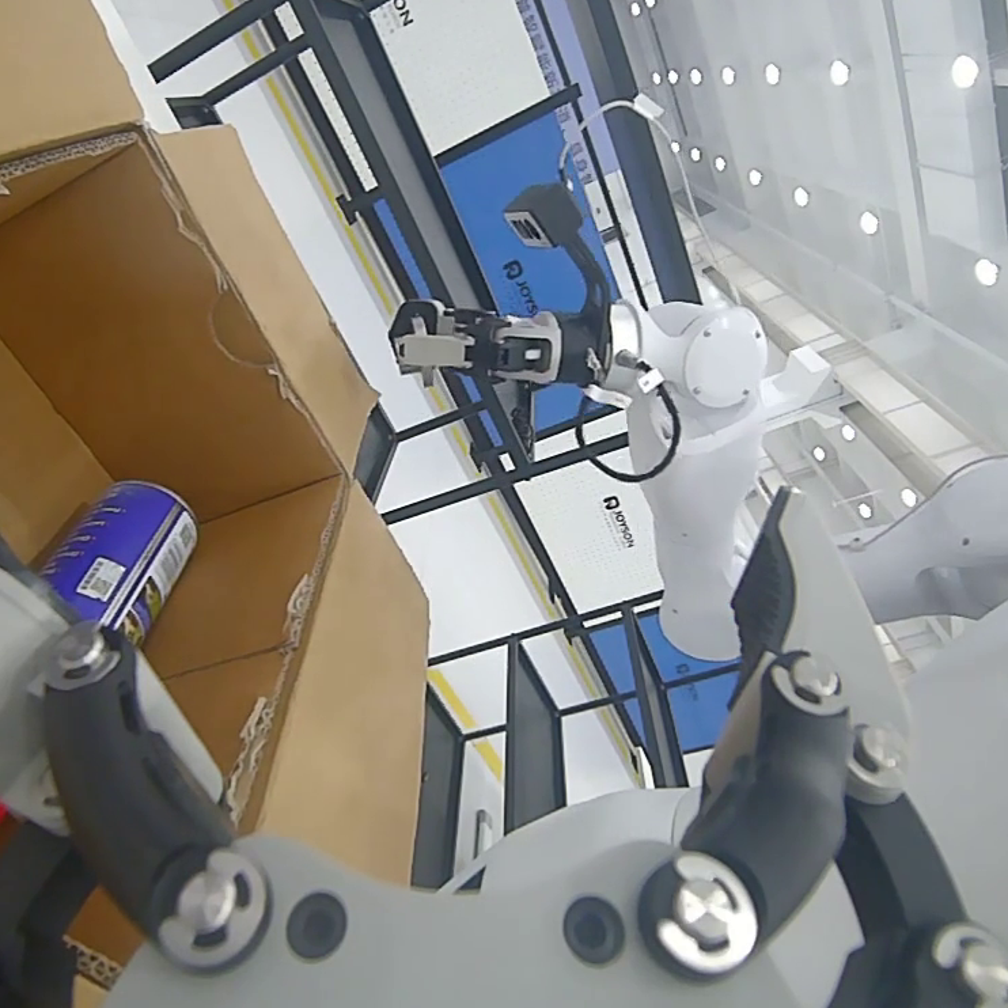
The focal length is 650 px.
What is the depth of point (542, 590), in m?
3.73
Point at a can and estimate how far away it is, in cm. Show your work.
Location: (120, 563)
Edge pixels: (74, 527), (175, 580)
Apparent size = sqrt((175 - 74)^2 + (580 - 527)^2) = 114 px
Real size ≈ 6.0 cm
Depth = focal length * real size / apparent size = 650 * 6.0 / 114 = 34.2 cm
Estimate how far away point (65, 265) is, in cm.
35.4
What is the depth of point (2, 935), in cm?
7.5
